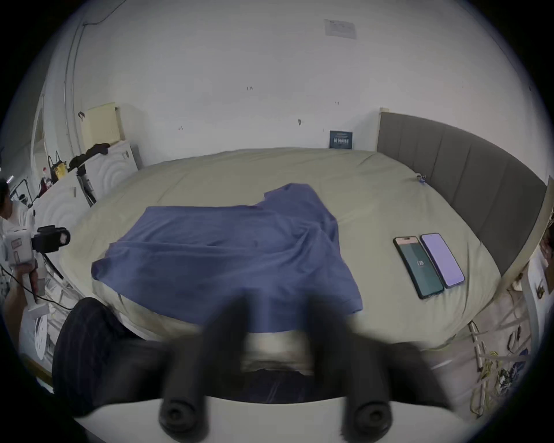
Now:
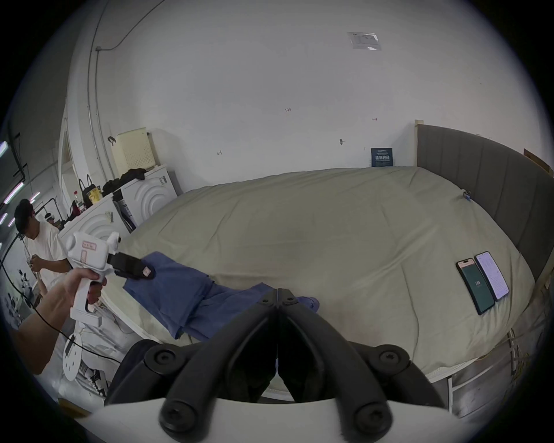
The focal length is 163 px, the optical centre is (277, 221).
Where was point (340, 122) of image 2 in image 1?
[301, 103]
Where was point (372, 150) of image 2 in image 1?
[331, 132]
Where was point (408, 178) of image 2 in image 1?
[360, 159]
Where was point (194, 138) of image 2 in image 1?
[158, 113]
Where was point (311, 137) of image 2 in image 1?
[270, 116]
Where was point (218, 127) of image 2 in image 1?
[181, 102]
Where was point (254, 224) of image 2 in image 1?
[194, 192]
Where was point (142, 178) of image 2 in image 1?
[105, 153]
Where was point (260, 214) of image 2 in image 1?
[202, 184]
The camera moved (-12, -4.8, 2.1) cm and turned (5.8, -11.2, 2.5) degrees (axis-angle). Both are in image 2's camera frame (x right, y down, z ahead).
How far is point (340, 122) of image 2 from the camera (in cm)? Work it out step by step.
Same point in image 1: (301, 103)
Lens distortion: too large to triangulate
Depth by eye ~ 95.0 cm
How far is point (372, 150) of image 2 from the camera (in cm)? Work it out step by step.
Same point in image 1: (331, 132)
Lens distortion: too large to triangulate
Depth by eye ~ 99.0 cm
